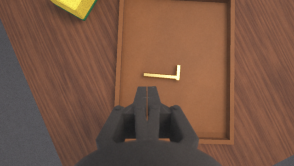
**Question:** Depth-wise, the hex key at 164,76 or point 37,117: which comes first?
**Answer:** hex key at 164,76

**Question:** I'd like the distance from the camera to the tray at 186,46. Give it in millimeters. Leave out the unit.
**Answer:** 258

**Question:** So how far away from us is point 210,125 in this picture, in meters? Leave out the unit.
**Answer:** 0.252

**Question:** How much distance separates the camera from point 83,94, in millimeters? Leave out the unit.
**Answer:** 252

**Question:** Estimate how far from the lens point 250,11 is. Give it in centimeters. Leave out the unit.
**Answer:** 26.8

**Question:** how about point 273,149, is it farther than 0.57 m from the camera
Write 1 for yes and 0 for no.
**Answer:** 0

